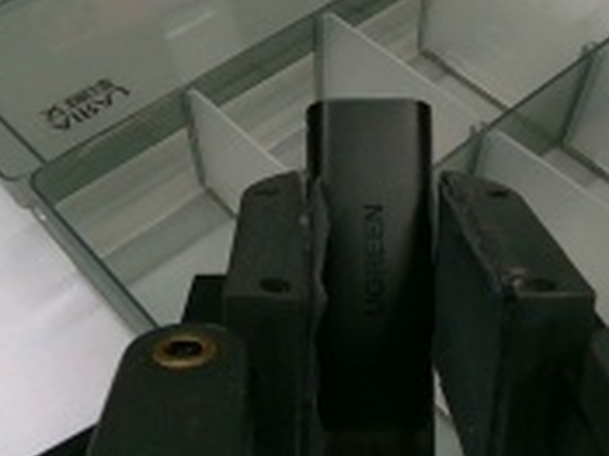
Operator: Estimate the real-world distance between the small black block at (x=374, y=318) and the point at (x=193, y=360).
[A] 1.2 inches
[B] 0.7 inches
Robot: [A] 1.2 inches
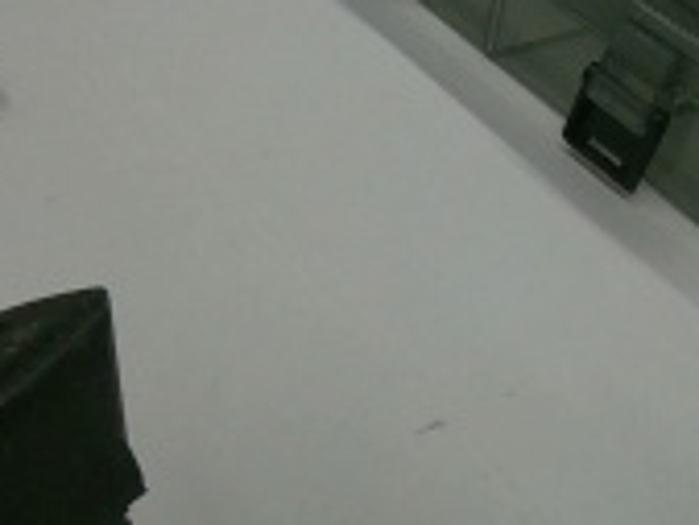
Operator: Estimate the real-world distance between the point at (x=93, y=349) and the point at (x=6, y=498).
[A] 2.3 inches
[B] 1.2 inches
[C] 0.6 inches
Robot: [C] 0.6 inches
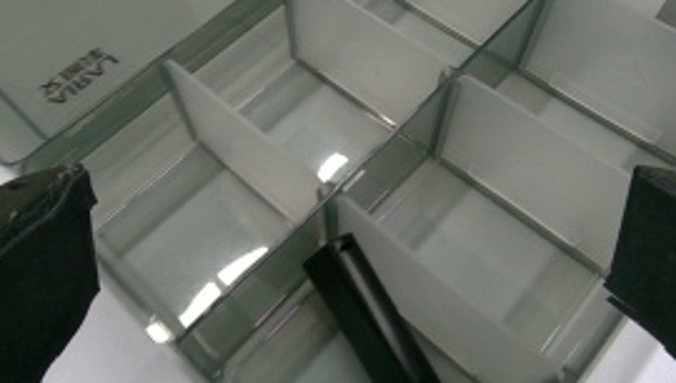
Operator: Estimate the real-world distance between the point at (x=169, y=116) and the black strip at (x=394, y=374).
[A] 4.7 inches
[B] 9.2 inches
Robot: [A] 4.7 inches
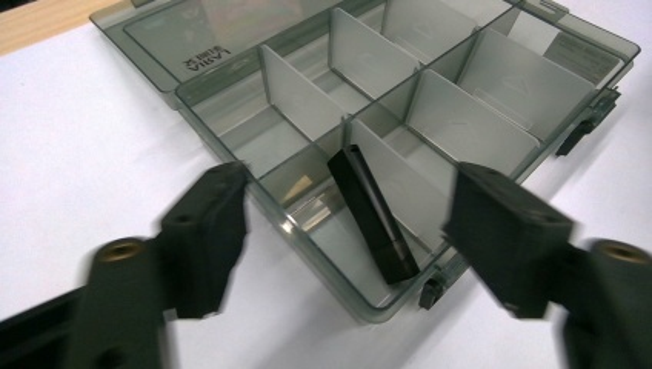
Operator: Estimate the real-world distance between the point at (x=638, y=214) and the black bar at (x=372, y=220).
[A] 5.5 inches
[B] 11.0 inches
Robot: [A] 5.5 inches
